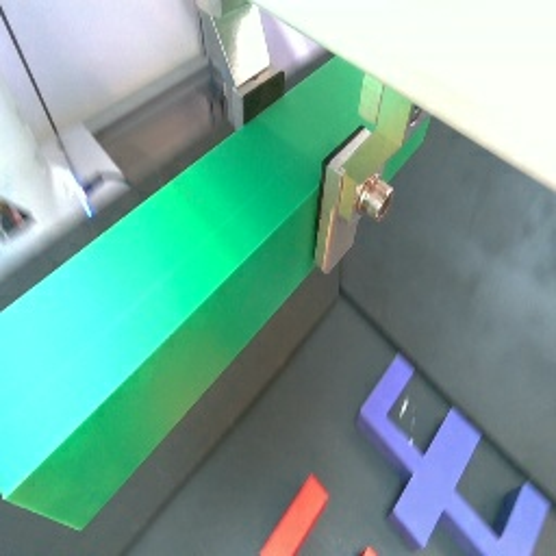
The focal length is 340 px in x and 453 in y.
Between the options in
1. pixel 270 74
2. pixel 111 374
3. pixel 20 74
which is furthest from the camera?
pixel 20 74

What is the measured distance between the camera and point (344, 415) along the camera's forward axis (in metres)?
0.367

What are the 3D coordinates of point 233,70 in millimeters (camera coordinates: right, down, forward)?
(-16, -65, 139)

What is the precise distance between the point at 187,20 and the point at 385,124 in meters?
0.764

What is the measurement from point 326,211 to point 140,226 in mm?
69

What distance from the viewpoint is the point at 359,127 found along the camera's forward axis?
137 mm

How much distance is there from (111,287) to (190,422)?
24.5cm

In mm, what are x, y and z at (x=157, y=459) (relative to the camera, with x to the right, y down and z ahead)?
(-106, 125, 315)

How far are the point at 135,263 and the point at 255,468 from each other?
27.4cm

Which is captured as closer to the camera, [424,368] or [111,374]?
[111,374]

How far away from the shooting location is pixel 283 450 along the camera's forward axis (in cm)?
35.1

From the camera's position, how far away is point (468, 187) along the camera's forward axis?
0.368m

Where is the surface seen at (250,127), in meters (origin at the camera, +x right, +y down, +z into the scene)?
(-0.009, -0.049, 0.146)

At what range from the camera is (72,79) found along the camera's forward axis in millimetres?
620

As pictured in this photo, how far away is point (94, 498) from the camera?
0.112m

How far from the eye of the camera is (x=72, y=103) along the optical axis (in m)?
0.631

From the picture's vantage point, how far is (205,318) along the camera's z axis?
4.43 inches

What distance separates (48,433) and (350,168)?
110 mm

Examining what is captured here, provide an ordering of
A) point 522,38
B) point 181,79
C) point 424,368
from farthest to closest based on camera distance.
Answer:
point 181,79
point 424,368
point 522,38

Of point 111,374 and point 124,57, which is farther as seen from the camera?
point 124,57

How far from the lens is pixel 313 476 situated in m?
0.339

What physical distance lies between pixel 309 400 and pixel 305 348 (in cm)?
4.9

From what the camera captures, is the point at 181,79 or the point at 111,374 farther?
the point at 181,79
